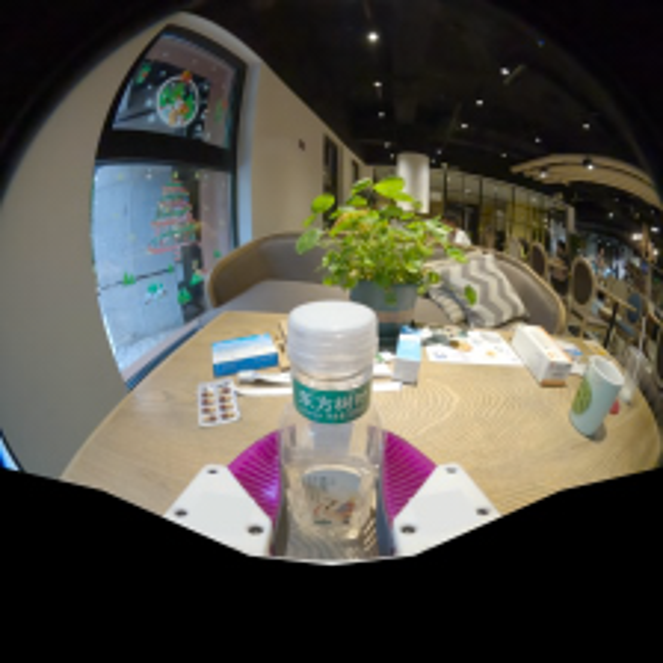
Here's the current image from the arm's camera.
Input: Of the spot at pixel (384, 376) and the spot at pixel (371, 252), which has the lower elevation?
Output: spot at pixel (384, 376)
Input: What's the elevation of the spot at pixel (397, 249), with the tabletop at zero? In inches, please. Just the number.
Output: 6.9
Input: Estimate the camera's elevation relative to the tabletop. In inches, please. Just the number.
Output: 8.9
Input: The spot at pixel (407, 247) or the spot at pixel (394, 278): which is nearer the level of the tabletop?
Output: spot at pixel (394, 278)
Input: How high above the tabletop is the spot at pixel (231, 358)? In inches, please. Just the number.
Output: 1.1
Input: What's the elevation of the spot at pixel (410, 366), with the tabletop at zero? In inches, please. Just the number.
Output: 1.2
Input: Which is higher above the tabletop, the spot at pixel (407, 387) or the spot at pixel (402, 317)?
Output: spot at pixel (402, 317)
